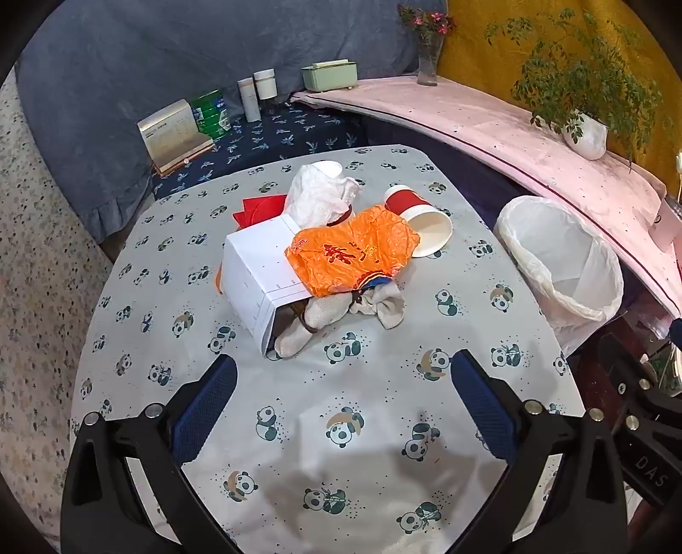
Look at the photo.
Which lies at a shorter distance from the camera: point column 140, row 347 or point column 216, row 157?
Point column 140, row 347.
How far back from point column 365, row 434 is point column 170, row 158 along the optical axis? Use centimetres.
47.5 centimetres.
Say the depth of point column 290, row 483. Use centimetres.
17.0 centimetres.
From the camera's viewpoint, is point column 177, row 238 closer in than point column 474, row 484?
No.
How far do you reckon point column 216, row 157 is from point column 170, row 158? Use centimetres.
19.2 centimetres.
Distance, point column 290, row 483 to point column 365, row 434? Use centimetres.
8.1 centimetres.
